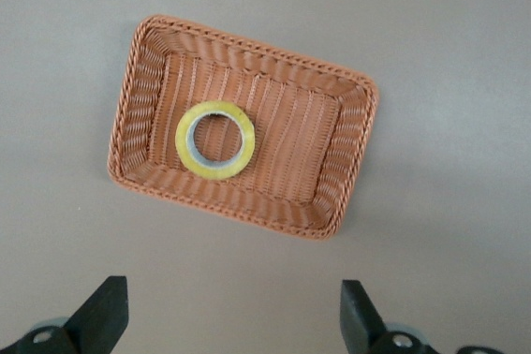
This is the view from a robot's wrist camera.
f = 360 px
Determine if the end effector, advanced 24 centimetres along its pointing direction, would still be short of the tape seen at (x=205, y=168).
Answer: yes
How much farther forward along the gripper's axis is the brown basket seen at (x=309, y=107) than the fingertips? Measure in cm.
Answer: 40.1 centimetres ahead.
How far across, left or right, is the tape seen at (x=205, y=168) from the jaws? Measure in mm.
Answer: Close to 65 millimetres left.
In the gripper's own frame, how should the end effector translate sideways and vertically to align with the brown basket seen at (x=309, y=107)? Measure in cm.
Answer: It's 8.8 centimetres right and 11.1 centimetres up.
